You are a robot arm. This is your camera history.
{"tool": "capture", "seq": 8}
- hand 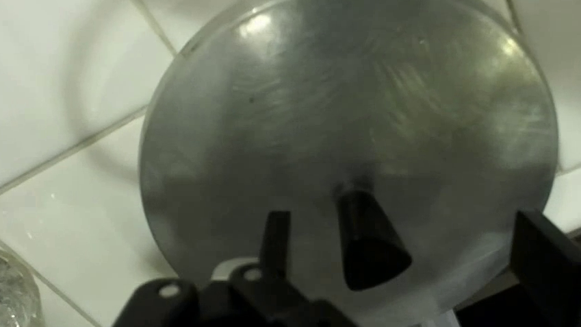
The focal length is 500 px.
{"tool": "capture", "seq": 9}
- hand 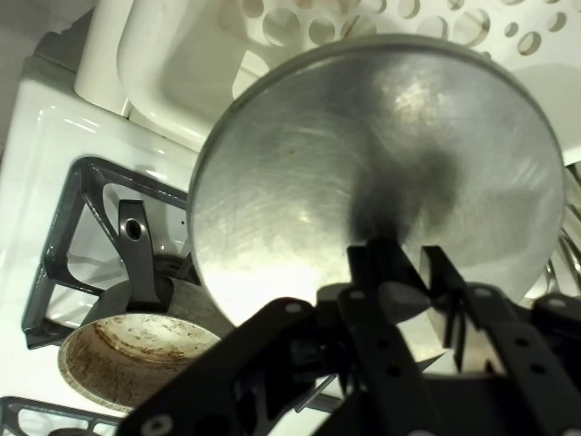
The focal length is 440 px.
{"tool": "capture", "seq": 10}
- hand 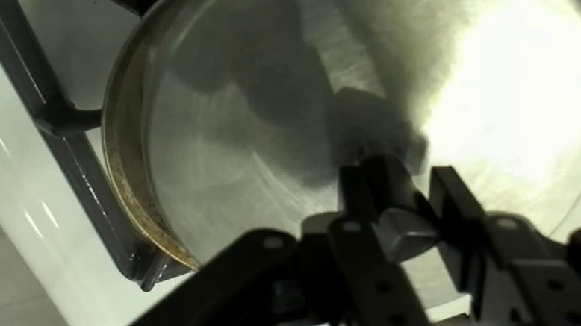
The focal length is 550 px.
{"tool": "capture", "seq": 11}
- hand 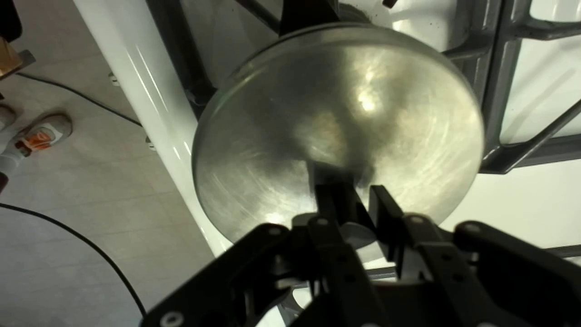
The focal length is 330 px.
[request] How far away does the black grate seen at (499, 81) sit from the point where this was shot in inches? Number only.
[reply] 9.6
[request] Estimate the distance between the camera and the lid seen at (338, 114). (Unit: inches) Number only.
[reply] 5.5
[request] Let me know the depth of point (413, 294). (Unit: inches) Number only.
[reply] 3.6
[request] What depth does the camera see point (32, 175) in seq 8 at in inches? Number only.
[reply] 8.0
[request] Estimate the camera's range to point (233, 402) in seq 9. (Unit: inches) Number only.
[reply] 3.6
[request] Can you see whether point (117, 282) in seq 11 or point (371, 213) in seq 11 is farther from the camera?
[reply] point (117, 282) in seq 11
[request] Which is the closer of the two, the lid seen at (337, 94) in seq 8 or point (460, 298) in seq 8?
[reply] lid seen at (337, 94) in seq 8
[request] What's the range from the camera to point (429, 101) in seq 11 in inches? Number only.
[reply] 5.5
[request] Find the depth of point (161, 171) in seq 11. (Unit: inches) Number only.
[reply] 60.3
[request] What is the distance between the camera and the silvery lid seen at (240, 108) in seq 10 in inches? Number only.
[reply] 6.2
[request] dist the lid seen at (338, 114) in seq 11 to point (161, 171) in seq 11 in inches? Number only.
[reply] 60.1
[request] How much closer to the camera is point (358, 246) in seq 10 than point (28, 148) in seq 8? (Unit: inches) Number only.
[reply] 3.1
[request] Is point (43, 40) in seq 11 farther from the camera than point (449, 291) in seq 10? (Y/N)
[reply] Y.
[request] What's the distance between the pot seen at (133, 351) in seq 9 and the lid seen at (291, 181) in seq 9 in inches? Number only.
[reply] 16.3
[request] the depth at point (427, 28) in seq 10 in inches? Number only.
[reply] 5.8
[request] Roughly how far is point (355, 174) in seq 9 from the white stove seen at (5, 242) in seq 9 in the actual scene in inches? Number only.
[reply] 15.5
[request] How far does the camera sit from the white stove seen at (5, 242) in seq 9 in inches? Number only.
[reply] 16.8
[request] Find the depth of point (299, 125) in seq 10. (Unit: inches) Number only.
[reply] 6.3
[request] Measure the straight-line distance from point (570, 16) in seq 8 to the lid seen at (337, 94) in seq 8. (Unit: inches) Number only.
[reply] 3.5
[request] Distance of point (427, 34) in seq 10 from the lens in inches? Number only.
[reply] 5.8
